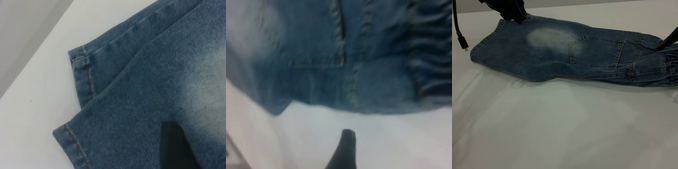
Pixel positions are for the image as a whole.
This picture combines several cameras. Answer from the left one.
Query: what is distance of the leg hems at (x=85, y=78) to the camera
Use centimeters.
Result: ~25.7 centimeters.
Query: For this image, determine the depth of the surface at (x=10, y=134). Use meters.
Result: ~0.280 meters.
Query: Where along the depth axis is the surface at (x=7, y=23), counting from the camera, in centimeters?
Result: ~31.1 centimeters.
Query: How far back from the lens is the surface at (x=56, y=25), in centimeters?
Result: ~28.8 centimeters.
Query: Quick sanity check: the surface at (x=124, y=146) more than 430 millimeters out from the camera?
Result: No.
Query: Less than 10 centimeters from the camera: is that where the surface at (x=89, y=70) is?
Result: No.
